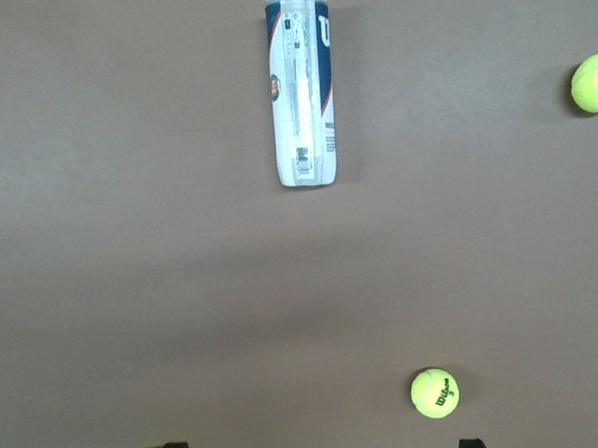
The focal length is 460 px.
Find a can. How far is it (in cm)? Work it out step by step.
Position in the image: (296, 19)
Edges: (272, 92), (332, 89)
Span in pixels = sqrt((332 - 272)**2 + (92 - 89)**2) = 60 px
True span ~ 7.0 cm
Distance from the camera = focal length * true span / span in pixels = 460 * 7.0 / 60 = 53.7 cm
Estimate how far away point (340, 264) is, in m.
0.646
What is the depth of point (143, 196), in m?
0.635
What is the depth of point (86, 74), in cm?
59.6
